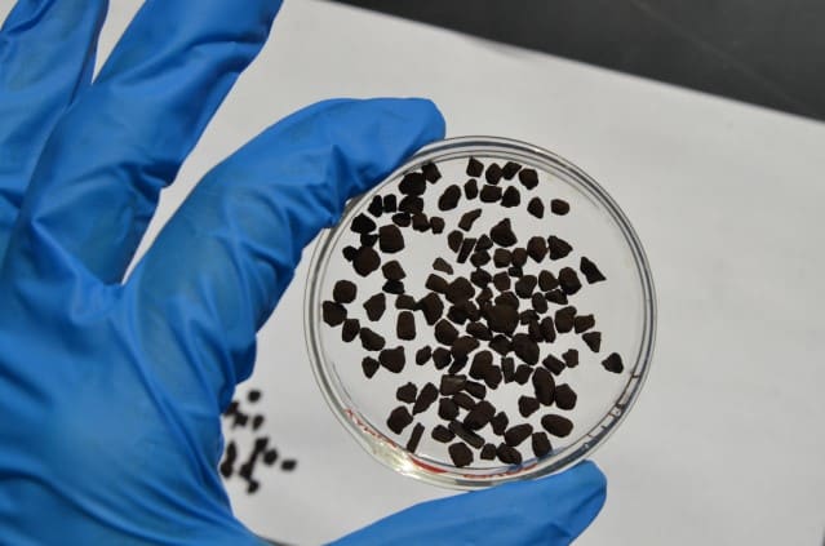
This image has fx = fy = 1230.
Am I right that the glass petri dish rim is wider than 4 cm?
yes
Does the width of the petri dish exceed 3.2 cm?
yes
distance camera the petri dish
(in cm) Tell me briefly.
Estimated at 24.3 cm.
